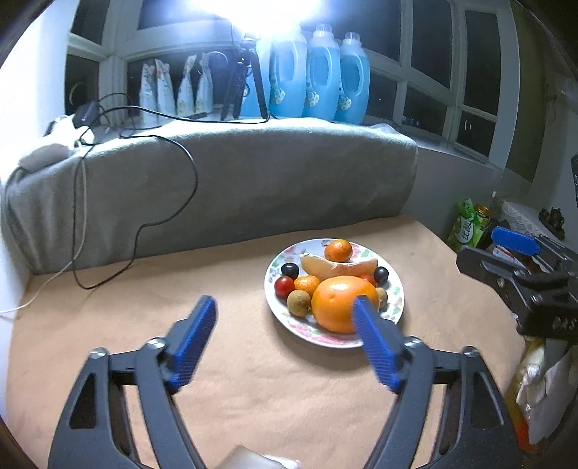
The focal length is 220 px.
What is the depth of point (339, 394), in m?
0.179
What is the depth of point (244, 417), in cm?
15.8
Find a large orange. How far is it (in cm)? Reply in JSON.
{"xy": [337, 303], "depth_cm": 21.2}
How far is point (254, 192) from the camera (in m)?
0.331
